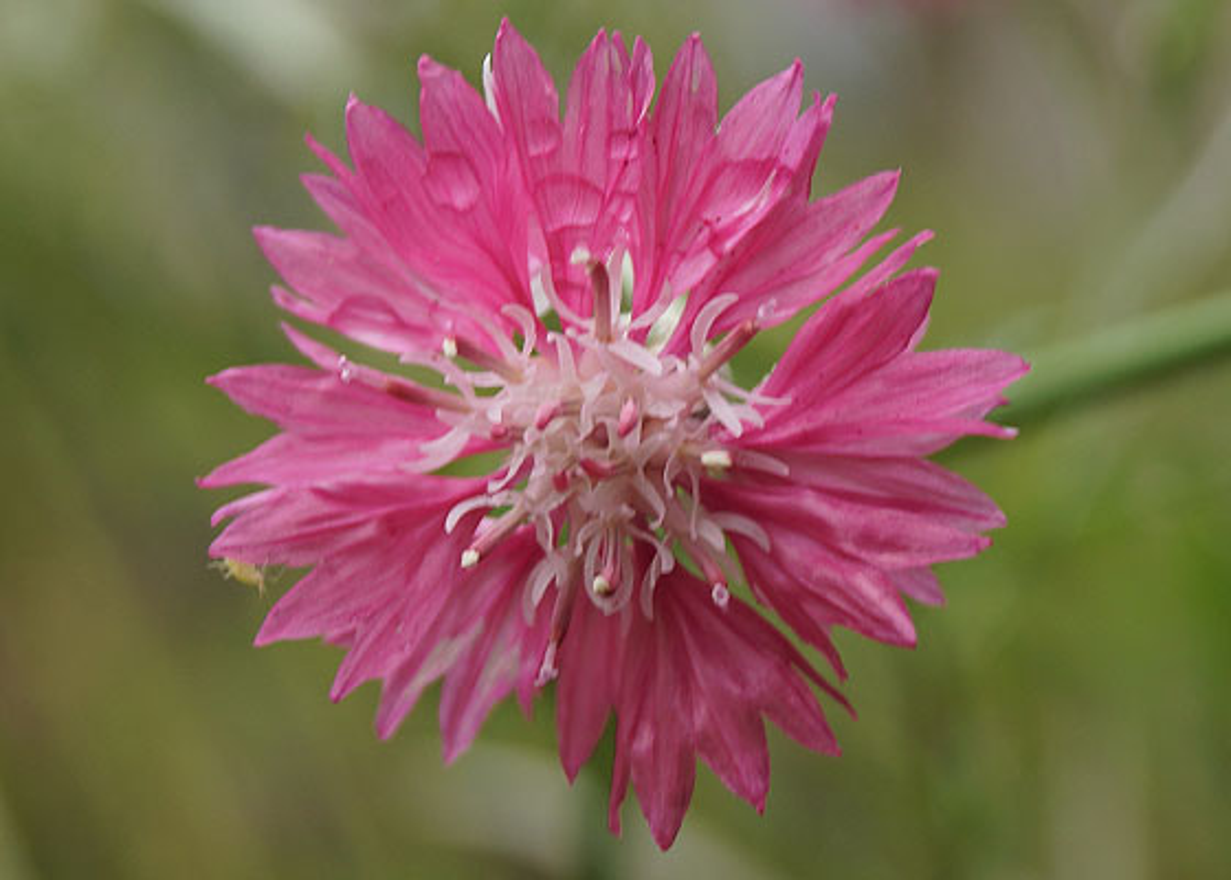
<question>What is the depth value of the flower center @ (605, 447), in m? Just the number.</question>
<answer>0.089</answer>
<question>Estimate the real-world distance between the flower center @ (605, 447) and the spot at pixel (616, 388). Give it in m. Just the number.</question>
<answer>0.003</answer>
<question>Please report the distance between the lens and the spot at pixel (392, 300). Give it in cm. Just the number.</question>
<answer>9.0</answer>
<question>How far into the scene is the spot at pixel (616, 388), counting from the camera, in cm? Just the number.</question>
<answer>8.9</answer>
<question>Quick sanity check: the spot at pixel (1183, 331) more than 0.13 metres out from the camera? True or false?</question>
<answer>false</answer>
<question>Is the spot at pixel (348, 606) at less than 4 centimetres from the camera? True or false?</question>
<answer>false</answer>
